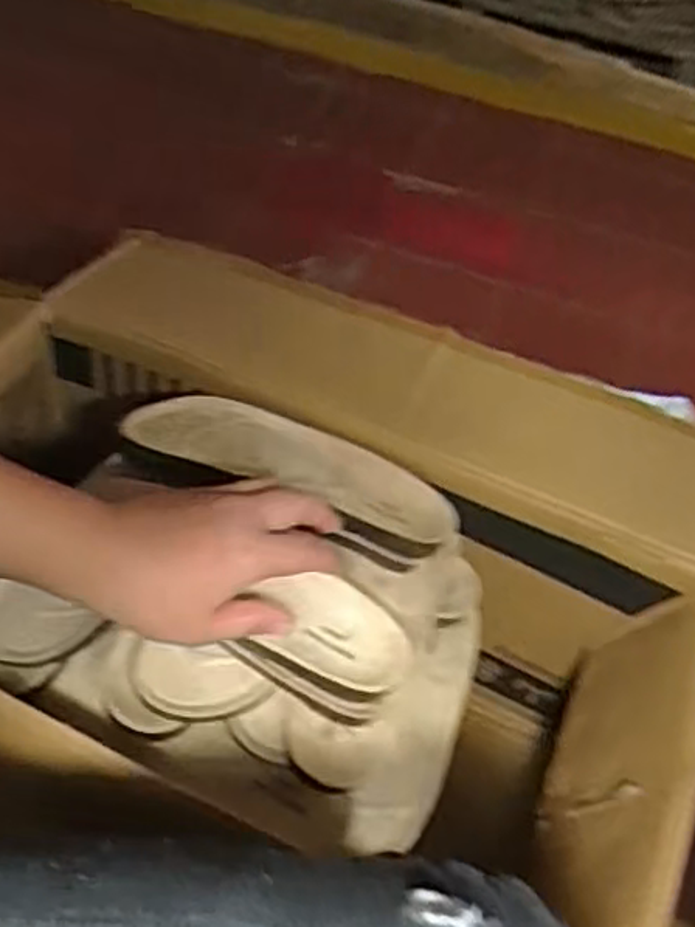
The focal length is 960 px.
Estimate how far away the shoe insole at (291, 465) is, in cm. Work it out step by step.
Endpoints: (137, 408), (457, 534)
True size ≈ 27.8 cm
Size in the image = √((457 - 137)² + (534 - 408)²) = 344 px
Depth = focal length · true size / size in the image = 960 · 27.8 / 344 = 77.6 cm
